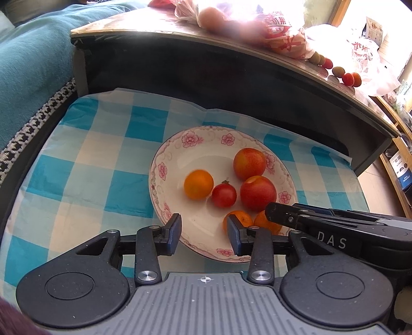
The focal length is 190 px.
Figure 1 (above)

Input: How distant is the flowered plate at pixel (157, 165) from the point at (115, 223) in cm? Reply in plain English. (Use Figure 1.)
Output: Around 8.1 centimeters, point to point.
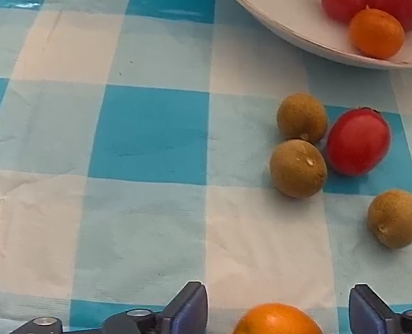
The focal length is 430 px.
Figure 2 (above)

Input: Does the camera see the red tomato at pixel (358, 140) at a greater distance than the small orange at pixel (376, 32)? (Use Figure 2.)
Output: No
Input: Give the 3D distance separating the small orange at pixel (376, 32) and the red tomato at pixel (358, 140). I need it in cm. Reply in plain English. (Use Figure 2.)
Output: My estimate is 8.2 centimeters.
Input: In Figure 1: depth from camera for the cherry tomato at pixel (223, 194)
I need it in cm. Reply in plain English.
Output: 21.3 centimeters.
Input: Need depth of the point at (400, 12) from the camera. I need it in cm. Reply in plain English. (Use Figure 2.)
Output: The camera is 24.1 centimeters from the point at (400, 12).
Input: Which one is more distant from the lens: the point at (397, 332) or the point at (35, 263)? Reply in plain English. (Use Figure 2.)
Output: That would be the point at (35, 263).
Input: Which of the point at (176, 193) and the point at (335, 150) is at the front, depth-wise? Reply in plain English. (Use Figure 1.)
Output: The point at (176, 193) sits closer.
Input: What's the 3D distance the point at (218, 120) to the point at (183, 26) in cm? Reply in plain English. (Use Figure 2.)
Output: Around 7.6 centimeters, point to point.
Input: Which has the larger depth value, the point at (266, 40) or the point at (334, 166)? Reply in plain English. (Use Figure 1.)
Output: Looks like the point at (334, 166).
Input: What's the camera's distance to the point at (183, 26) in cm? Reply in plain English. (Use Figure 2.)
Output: Maybe 25.8 centimeters.
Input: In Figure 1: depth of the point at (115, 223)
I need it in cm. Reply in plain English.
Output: Estimated at 18.7 centimeters.
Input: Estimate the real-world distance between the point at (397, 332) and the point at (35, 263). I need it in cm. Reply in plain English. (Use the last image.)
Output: approx 14.6 centimeters
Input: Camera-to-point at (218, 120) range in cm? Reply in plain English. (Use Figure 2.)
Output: That's 22.3 centimeters.
